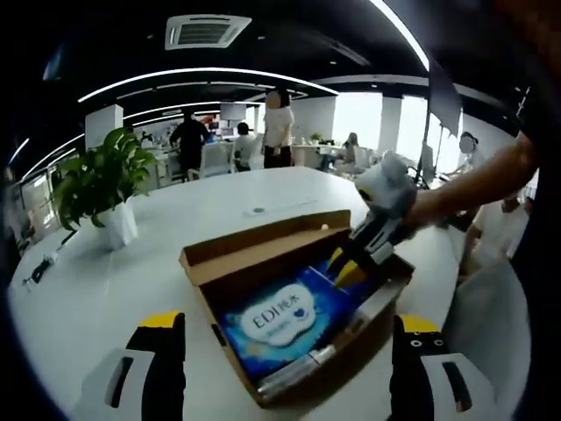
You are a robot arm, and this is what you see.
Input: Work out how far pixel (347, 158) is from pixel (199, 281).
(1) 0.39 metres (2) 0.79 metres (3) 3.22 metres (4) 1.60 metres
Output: (3)
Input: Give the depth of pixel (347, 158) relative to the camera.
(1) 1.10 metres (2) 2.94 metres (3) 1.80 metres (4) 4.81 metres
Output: (2)
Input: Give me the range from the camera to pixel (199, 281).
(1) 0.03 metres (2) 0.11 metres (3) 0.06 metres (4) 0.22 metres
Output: (4)
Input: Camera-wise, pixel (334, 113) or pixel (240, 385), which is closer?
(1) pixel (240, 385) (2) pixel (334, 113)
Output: (1)
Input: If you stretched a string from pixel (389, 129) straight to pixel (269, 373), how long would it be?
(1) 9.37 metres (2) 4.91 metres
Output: (2)
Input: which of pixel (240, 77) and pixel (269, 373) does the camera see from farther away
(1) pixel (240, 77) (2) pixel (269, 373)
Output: (1)
